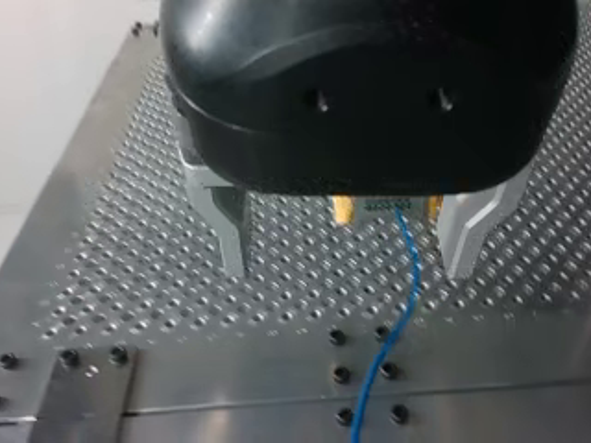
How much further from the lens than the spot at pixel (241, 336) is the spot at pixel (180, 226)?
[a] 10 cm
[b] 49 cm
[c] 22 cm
a
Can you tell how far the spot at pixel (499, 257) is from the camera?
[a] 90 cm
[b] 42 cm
b
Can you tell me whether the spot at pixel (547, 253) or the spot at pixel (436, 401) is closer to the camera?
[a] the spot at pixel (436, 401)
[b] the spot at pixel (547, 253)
a
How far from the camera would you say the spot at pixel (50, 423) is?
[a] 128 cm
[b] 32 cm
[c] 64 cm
b
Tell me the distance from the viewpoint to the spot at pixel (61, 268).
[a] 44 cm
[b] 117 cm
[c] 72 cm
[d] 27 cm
a
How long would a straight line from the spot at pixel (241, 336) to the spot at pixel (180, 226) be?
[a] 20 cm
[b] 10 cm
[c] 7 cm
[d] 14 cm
d
